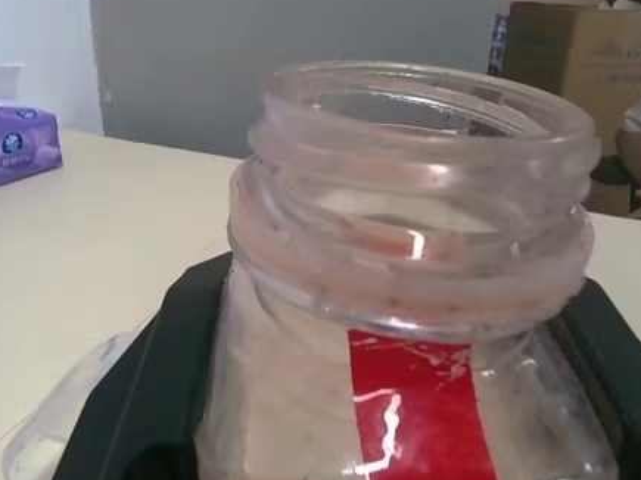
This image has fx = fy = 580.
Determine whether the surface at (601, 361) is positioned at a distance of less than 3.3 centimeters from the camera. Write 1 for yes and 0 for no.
0

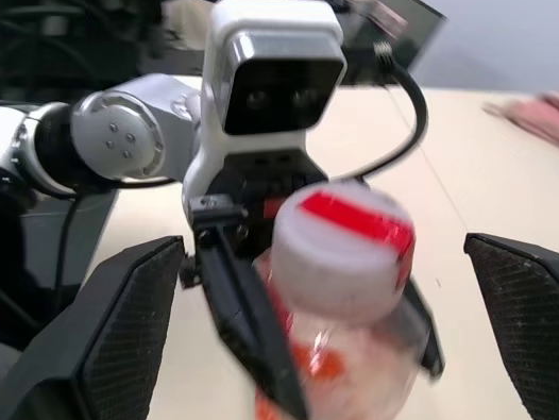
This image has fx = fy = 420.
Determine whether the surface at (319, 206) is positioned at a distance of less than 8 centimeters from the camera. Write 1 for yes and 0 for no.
0

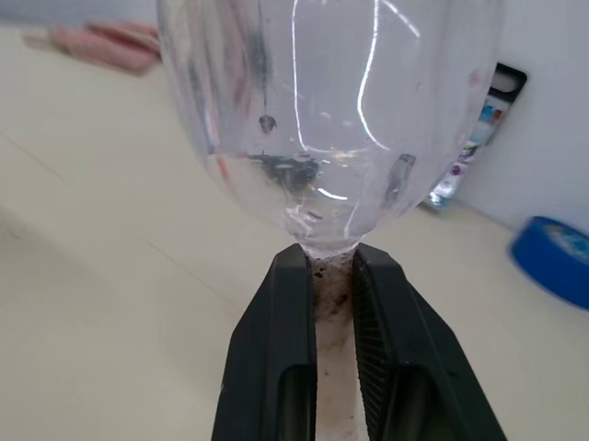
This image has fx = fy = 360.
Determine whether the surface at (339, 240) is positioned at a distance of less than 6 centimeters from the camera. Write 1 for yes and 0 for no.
0

